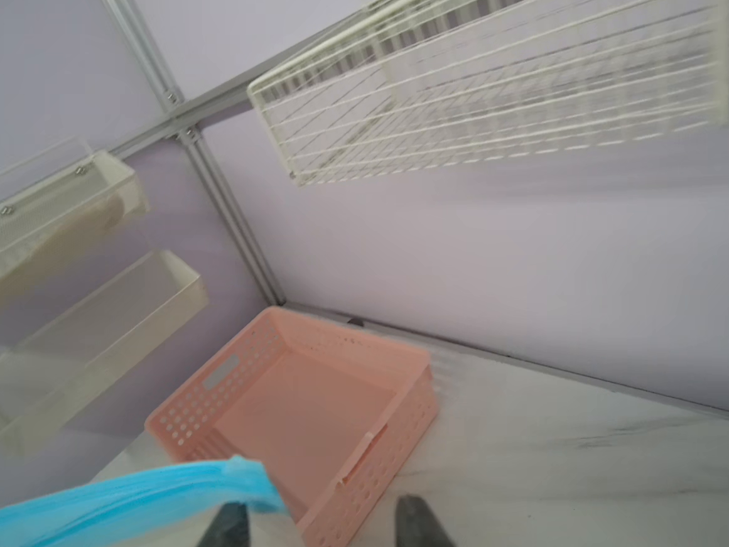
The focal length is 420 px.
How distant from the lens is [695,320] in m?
0.406

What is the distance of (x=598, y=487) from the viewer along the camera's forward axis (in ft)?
1.284

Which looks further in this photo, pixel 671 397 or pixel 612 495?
pixel 671 397

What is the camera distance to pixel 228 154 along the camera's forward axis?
0.737m

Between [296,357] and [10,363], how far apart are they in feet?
1.386

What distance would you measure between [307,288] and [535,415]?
47.6 cm

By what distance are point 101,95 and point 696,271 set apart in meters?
0.798

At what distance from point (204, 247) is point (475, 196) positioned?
0.544 meters

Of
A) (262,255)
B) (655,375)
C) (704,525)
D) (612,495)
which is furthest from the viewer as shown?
(262,255)

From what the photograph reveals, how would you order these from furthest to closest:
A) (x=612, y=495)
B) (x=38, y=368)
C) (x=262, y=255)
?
1. (x=262, y=255)
2. (x=38, y=368)
3. (x=612, y=495)

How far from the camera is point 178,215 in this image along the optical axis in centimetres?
75.6

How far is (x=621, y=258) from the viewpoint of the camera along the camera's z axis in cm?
41.4

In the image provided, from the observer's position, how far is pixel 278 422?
592 mm

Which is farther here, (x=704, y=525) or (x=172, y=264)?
(x=172, y=264)

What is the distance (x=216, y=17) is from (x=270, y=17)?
0.111 m

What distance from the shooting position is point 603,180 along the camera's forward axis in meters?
0.386

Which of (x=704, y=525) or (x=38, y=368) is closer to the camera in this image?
(x=704, y=525)

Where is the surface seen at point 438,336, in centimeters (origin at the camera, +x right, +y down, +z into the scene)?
(10.7, 9.0, 65.1)

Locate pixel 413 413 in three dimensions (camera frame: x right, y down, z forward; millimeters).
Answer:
(51, 145, 475)

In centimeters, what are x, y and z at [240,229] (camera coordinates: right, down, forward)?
(-25.4, -8.3, 83.4)

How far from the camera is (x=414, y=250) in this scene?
0.576 meters

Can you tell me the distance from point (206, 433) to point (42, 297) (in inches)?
12.71

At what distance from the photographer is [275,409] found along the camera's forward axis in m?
0.620
